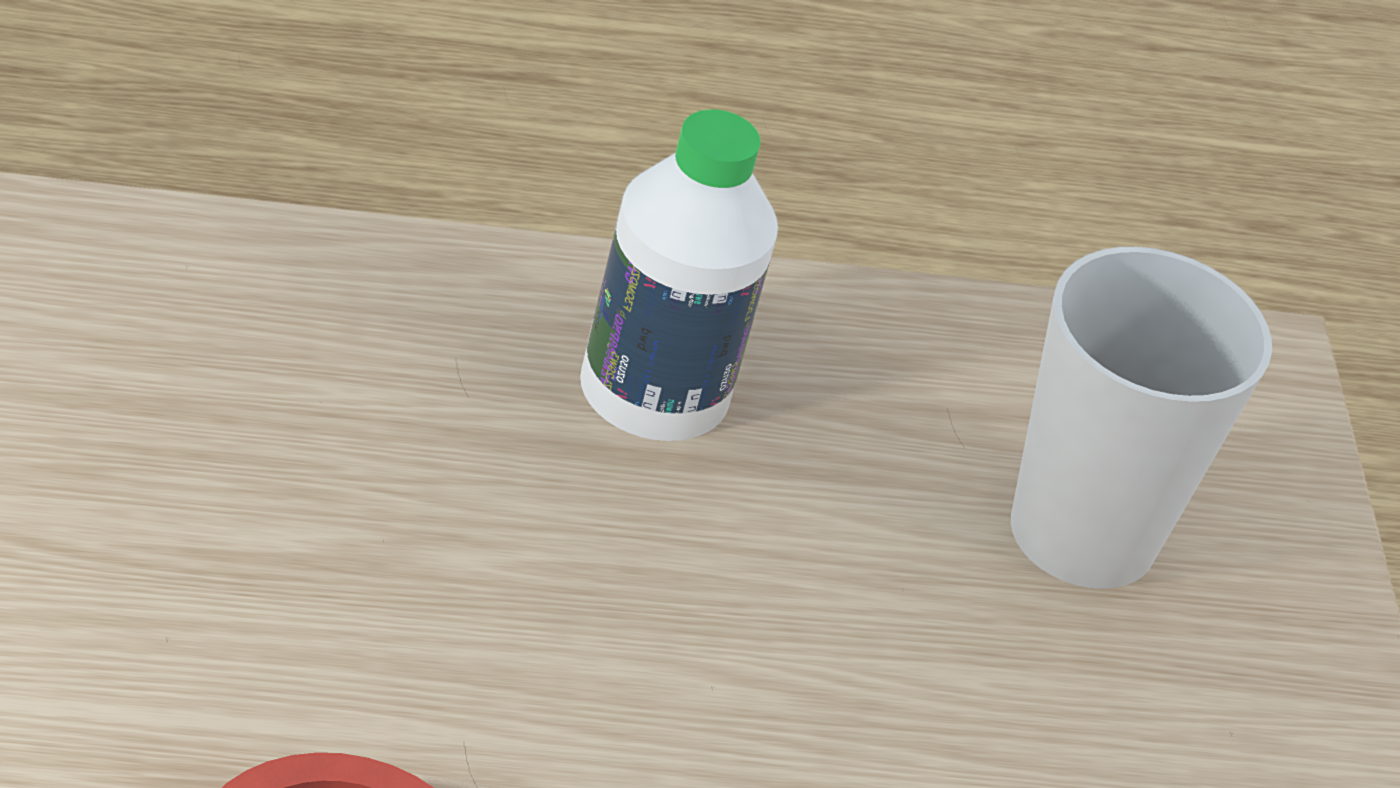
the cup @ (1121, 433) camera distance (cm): 145
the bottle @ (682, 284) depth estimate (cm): 147
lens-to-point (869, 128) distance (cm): 320
